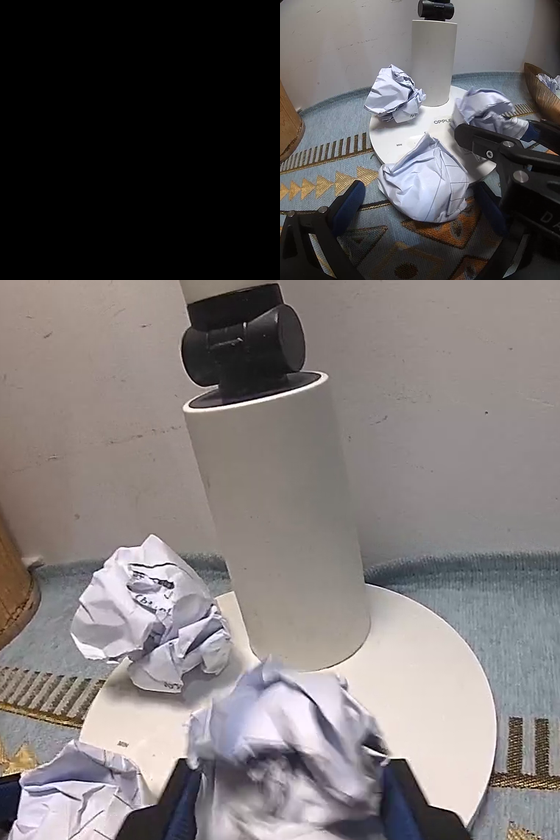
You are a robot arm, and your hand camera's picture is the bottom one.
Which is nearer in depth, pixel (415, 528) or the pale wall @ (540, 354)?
the pale wall @ (540, 354)
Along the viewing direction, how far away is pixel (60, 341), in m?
~0.267 meters
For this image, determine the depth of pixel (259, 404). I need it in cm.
~14.8 centimeters
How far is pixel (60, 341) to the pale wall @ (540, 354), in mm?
~296 millimeters
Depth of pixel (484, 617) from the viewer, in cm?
~23.1 centimeters
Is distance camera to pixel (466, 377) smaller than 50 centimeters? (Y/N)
Y
